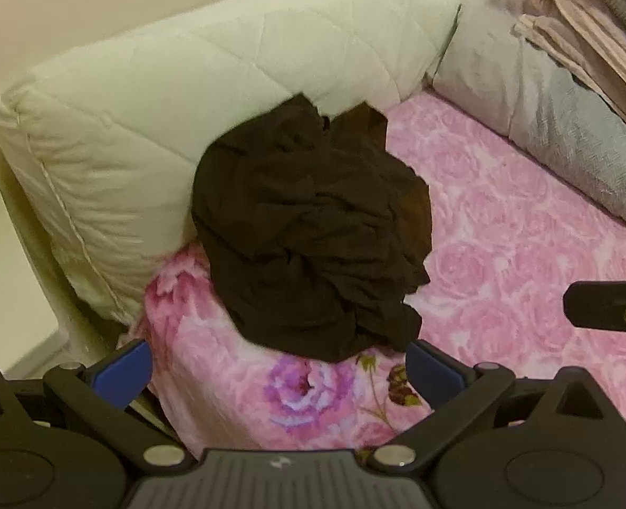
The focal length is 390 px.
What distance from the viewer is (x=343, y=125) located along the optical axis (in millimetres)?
631

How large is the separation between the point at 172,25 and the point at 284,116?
7.94 inches

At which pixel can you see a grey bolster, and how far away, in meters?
(577, 137), 0.614 meters

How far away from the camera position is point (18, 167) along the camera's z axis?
40.4cm

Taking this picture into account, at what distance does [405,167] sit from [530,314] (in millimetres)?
294

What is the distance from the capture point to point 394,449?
64 millimetres

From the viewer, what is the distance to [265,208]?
0.48m

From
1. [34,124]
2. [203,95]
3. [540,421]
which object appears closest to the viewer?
[540,421]

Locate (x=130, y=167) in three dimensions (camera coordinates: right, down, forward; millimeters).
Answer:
(-216, -105, 429)

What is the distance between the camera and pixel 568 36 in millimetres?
609

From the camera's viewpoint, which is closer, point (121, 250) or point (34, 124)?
point (34, 124)

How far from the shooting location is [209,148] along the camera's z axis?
0.48 meters

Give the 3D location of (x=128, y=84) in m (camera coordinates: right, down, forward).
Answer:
(-0.212, -0.200, 0.395)

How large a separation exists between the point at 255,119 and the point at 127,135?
0.564 feet

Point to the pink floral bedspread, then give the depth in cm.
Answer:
(524,248), 56.4 cm

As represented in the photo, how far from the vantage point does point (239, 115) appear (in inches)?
19.47

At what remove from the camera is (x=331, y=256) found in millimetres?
463

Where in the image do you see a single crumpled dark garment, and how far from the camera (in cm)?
(314, 248), 46.9 cm

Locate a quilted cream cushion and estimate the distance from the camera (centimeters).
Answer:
(181, 95), 43.7 centimeters

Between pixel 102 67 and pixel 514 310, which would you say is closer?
pixel 102 67

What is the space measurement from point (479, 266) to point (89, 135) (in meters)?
0.54
